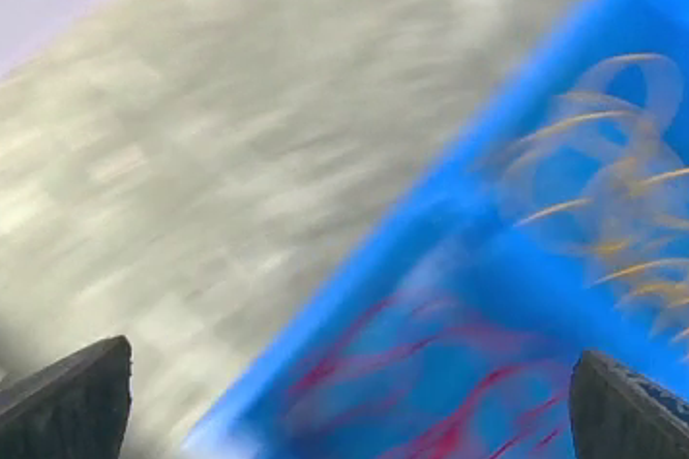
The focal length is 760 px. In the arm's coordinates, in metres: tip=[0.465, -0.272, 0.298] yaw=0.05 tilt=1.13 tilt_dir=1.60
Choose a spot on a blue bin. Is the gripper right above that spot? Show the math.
Blue bin: pixel (401, 430)
Spot straight below the gripper: (346, 425)
Error right in the picture ~ 0.030 m
Error up in the picture ~ -0.002 m
Picture right, in the arm's axes = (cos(yaw), sin(yaw)) = (cos(0.05), sin(0.05)) = (0.999, 0.050)
Picture up, in the arm's axes = (-sin(yaw), cos(yaw)) = (-0.050, 0.999)
Move = error right * picture right + error up * picture up = 0.030 * (0.999, 0.050) + (-0.002) * (-0.050, 0.999) = (0.030, 0.000) m
New position = tip + move = (0.465, -0.272) + (0.030, 0.000) = (0.495, -0.272) m
Length of the move = sqrt(0.030**2 + 0.000**2) = 0.030 m
Lined up (within 0.02 m)? 0.030 >= 0.02, so no
